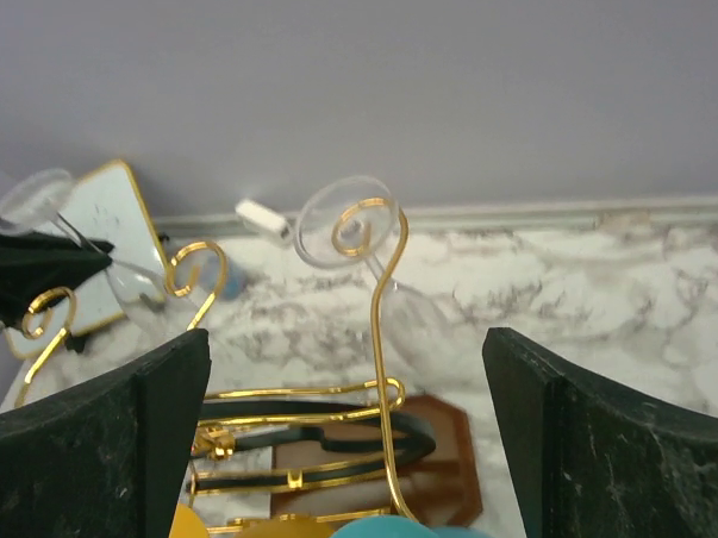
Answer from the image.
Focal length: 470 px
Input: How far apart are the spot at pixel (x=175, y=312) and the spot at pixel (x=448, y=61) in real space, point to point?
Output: I'd say 50.8 centimetres.
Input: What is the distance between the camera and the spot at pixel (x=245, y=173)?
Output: 64.9 centimetres from the camera.
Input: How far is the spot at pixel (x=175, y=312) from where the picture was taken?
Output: Looks like 69.1 centimetres.
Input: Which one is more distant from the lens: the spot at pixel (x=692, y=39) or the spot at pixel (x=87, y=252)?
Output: It's the spot at pixel (x=87, y=252).
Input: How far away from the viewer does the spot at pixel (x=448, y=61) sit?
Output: Somewhere near 42.0 centimetres.
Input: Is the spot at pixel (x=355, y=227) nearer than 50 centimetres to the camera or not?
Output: yes
